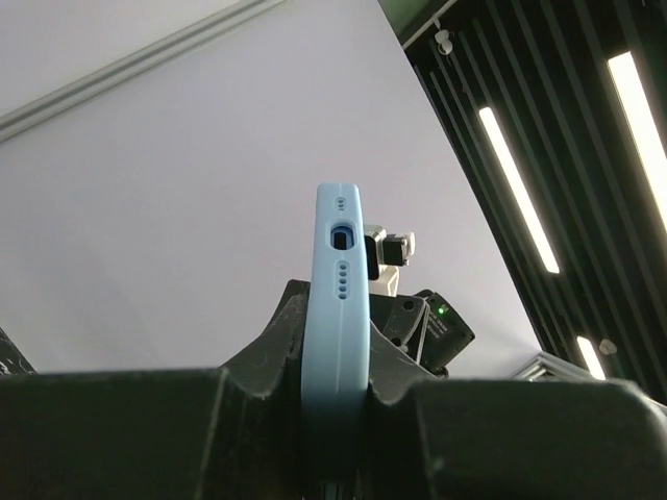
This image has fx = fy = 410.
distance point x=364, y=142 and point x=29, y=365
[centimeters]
Approx. 75.6 cm
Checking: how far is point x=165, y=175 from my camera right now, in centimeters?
Approx. 79.8 cm
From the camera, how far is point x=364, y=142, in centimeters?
Approx. 86.9 cm
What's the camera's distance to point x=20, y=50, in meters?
Approx. 0.657 m
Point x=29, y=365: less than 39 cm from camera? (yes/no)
No
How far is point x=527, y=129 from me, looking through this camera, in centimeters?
Approx. 221.5 cm
